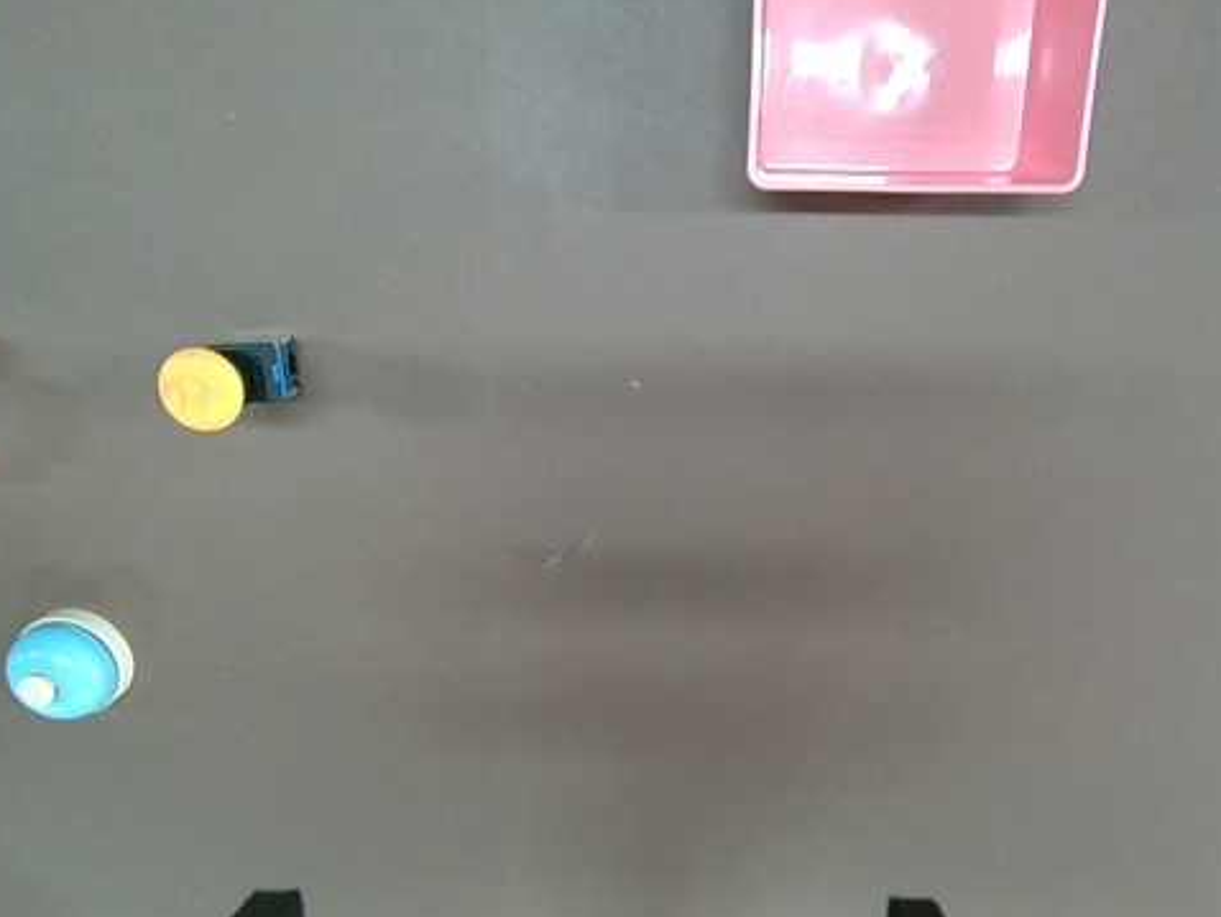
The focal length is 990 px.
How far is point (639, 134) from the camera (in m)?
0.485
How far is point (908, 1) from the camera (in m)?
0.462
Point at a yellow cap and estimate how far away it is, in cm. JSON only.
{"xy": [200, 386], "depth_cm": 45.6}
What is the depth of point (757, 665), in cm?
58.5
